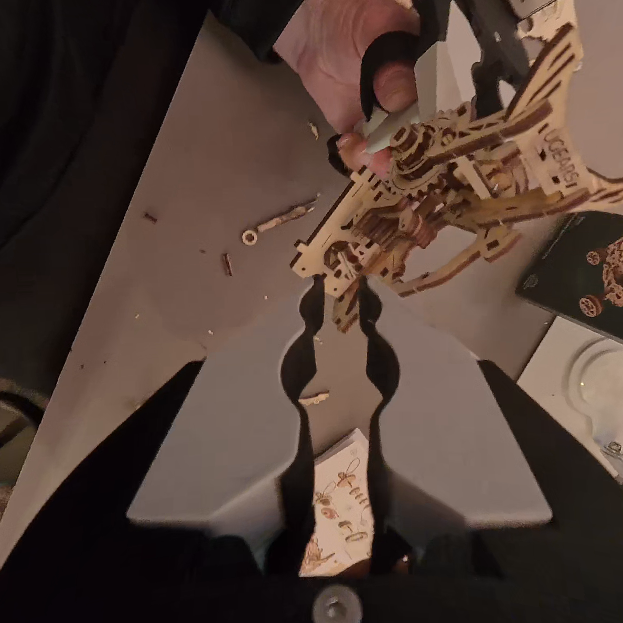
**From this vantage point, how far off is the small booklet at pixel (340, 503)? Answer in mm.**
Maybe 407 mm.

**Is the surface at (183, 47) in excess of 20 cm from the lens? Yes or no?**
yes

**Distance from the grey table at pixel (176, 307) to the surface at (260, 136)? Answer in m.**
approx 0.158 m

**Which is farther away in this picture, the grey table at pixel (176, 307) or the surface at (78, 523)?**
The grey table at pixel (176, 307), I'd say.

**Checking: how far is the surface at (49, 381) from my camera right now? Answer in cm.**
Somewhere near 41.4 cm.

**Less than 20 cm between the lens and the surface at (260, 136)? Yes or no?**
no

